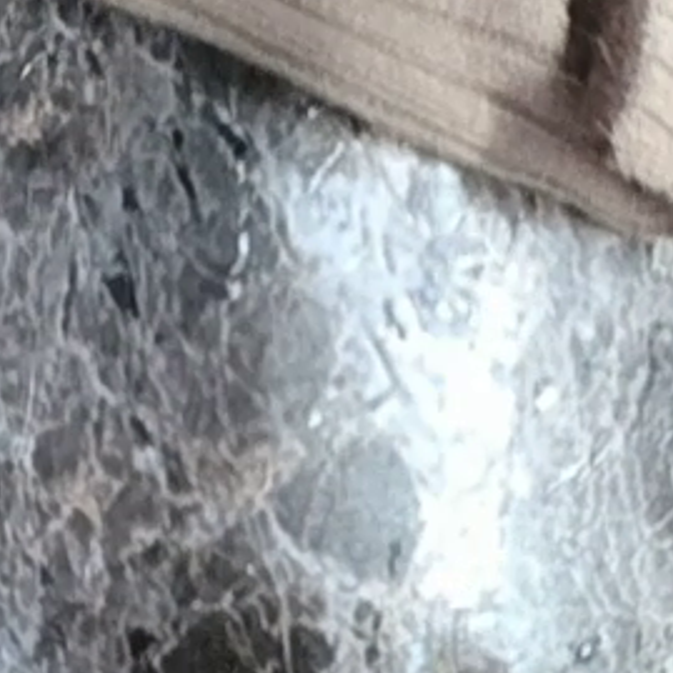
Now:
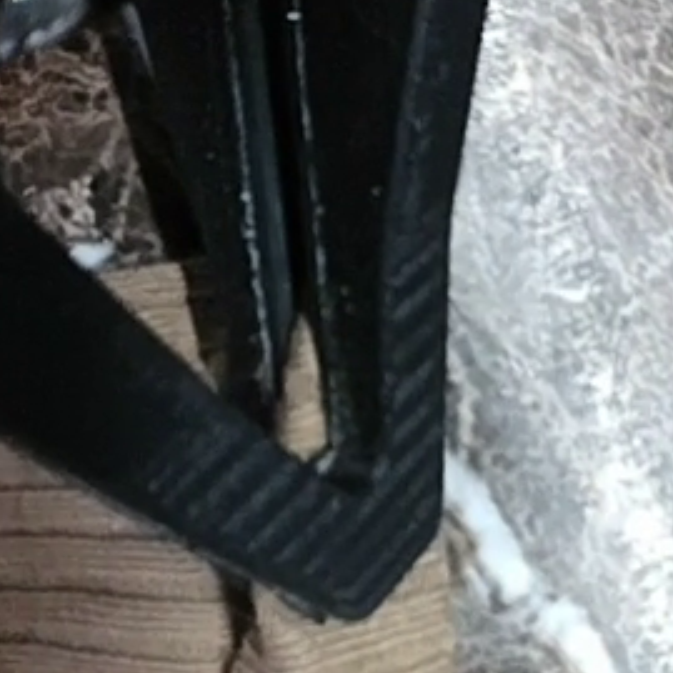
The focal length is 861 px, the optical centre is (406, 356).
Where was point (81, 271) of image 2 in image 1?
moved
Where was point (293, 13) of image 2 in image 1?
out of view
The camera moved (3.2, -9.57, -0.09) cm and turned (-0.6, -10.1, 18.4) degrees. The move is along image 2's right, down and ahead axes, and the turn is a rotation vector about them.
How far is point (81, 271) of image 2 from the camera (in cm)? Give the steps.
In image 1: it moved, so can't triangulate
Estimated depth ≈ 4.1 cm
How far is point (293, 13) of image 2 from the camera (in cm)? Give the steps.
In image 1: out of view, so can't triangulate
Estimated depth ≈ 6.5 cm
